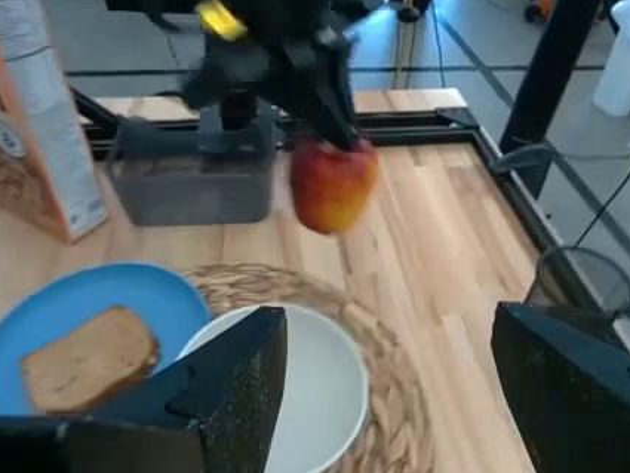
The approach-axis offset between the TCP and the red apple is 25 centimeters.
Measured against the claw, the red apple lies left.
